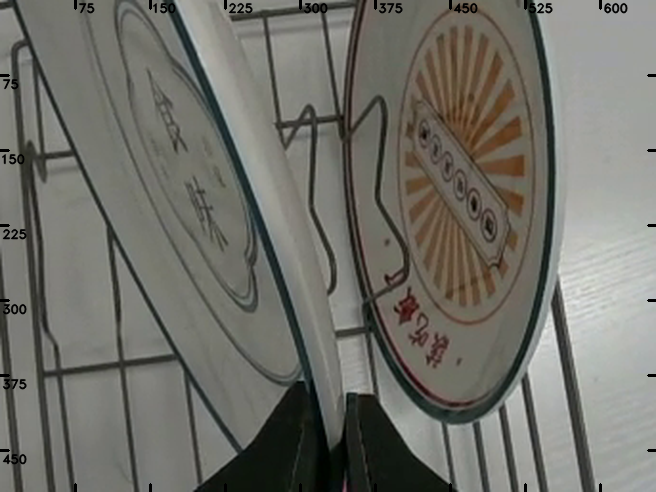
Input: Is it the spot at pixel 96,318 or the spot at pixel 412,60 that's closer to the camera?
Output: spot at pixel 412,60
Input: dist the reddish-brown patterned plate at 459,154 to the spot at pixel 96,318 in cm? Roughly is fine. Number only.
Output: 22
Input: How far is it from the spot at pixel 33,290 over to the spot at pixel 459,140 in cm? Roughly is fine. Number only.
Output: 24
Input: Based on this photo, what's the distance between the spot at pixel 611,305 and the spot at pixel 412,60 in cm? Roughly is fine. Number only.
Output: 19
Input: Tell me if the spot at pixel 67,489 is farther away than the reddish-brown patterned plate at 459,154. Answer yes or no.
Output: yes
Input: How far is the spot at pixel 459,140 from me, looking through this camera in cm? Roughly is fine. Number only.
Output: 26
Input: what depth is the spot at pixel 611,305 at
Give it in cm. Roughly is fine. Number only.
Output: 39
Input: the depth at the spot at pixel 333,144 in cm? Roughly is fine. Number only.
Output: 41
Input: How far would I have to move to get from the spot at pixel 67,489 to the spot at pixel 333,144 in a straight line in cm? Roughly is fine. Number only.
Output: 22
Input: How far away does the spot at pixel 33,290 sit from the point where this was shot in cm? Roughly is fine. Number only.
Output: 39
